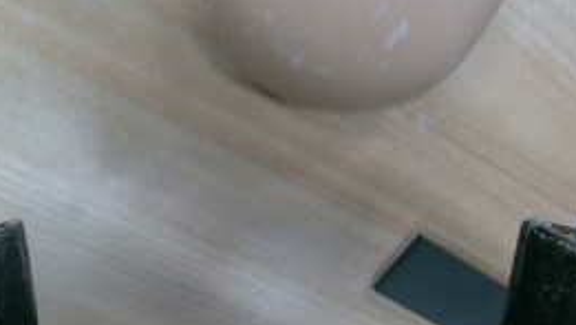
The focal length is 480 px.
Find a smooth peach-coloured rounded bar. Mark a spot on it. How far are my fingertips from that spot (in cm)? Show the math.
Where the fingertips would meet: pixel (279, 257), depth ≈ 11.2 cm
Smooth peach-coloured rounded bar: pixel (354, 23), depth ≈ 8.1 cm
Forward = object depth - fingertip depth = 8.1 - 11.2 = -3.1 cm
Right of the fingertips ≈ 1.0 cm
Down from the fingertips ≈ -4.2 cm
Total distance = √(forward² + right² + down²) = √((-3.1)² + 1.0² + (-4.2)²) = 5.3 cm
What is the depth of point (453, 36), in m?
0.085
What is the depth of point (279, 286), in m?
0.135
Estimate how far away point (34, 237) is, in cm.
12.8
